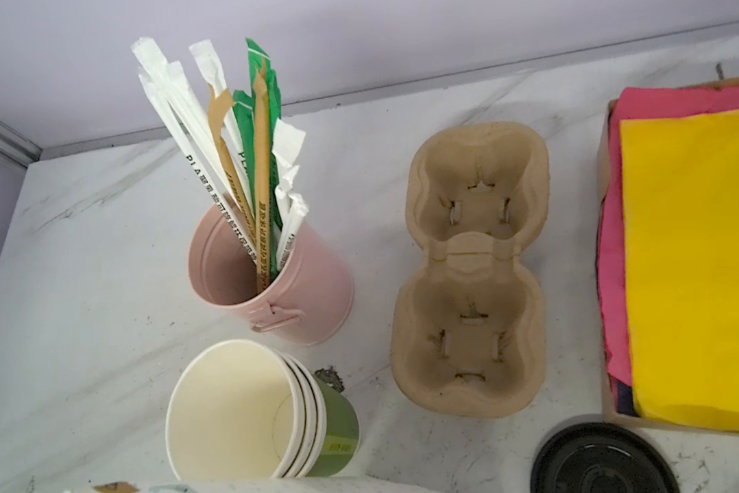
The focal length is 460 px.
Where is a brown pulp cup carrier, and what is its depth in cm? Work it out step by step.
Position in the image: (467, 322)
Opposite edges: (467, 415), (473, 125)
Apparent size = √((473 − 467)² + (415 − 125)²) = 290 px
Actual size ≈ 21.1 cm
Depth = focal length × actual size ÷ apparent size = 460 × 21.1 ÷ 290 = 33.5 cm
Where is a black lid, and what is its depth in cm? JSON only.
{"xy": [604, 491], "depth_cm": 29.8}
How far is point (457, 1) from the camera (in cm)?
40.0
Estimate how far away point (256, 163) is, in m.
0.282
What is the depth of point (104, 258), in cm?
56.0
